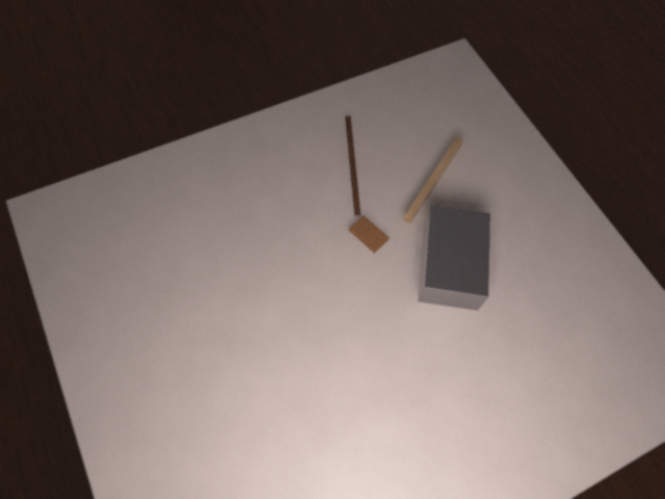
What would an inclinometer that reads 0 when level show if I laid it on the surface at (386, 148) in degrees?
0

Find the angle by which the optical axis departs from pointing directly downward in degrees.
26

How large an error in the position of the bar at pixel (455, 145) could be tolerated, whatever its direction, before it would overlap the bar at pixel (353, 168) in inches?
3

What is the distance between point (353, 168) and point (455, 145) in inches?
8

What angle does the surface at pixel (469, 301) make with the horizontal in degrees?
90

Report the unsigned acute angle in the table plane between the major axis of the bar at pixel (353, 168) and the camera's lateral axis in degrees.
86

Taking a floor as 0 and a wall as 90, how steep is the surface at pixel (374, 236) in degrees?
0

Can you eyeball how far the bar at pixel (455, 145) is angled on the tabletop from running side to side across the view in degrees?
58

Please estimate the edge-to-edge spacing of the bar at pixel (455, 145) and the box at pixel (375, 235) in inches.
2

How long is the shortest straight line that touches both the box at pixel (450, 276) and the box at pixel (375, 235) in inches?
2

